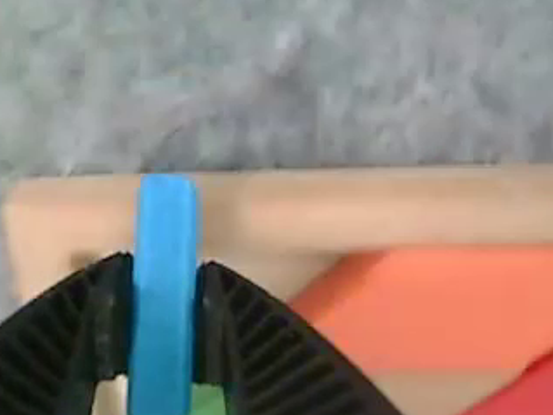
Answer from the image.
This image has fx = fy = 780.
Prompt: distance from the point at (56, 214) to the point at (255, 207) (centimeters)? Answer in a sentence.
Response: It comes to 3.3 centimetres.

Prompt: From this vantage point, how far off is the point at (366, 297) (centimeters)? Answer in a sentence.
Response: It's 13.5 centimetres away.

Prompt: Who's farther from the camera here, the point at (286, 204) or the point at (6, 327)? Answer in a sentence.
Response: It's the point at (286, 204).

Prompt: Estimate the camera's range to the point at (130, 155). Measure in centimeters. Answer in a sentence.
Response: It's about 13.1 centimetres away.

